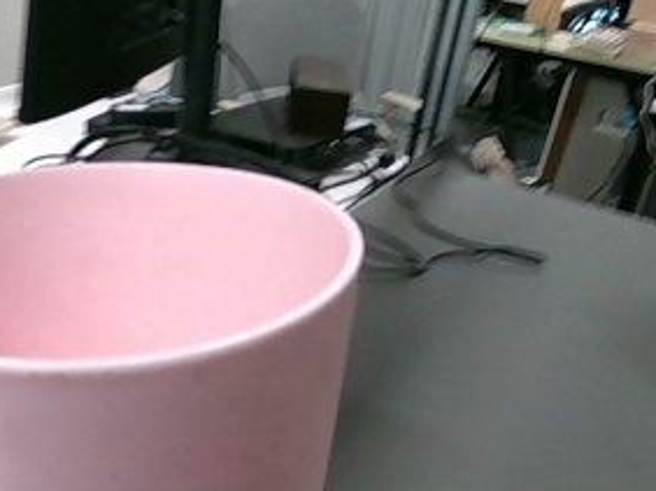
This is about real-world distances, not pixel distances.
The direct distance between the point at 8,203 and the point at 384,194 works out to 1.1 meters.
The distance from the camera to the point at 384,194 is 1.3 meters.
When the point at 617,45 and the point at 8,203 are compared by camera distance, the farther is the point at 617,45.
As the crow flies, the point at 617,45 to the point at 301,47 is 0.9 meters.
